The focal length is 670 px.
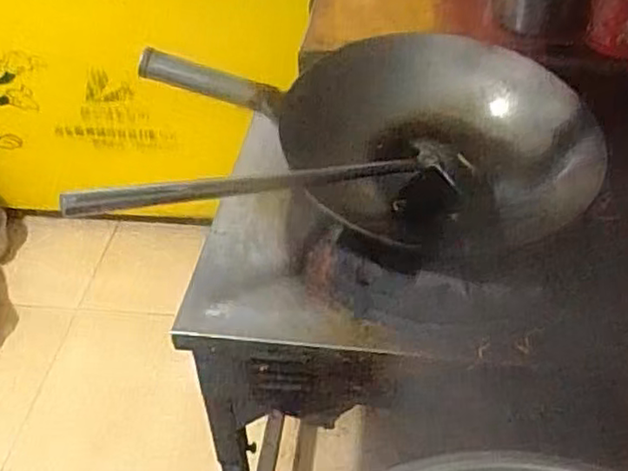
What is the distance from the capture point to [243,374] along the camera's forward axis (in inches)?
30.34

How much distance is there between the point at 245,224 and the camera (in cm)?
86.9

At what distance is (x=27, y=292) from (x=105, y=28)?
0.73 meters

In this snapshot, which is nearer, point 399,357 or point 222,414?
point 399,357

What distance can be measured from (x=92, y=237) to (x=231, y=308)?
1189 millimetres

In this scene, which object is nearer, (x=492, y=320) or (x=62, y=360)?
(x=492, y=320)

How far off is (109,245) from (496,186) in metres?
1.30

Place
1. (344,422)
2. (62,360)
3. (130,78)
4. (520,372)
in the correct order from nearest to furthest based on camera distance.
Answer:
(520,372)
(344,422)
(130,78)
(62,360)

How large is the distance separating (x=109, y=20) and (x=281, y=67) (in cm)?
37.9

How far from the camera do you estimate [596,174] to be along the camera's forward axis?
0.73 m

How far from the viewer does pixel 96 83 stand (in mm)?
1576

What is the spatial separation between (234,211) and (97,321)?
1.03 meters

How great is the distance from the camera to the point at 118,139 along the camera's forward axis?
1.67 m

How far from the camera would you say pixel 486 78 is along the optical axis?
2.816ft

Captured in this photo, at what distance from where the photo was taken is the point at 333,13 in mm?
1074

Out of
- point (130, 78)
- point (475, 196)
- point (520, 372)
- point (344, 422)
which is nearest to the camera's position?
point (520, 372)

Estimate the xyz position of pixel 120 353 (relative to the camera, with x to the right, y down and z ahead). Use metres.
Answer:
(-0.497, 0.303, 1.754)

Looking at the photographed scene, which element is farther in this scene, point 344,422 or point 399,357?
point 344,422

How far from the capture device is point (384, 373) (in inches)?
28.63

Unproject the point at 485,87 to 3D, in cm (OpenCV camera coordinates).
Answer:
(22.6, -19.5, 85.9)

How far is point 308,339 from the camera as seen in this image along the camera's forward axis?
2.411ft

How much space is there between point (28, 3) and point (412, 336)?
119.5 centimetres

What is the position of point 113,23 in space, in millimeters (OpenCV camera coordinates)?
(-433, -460, 1461)
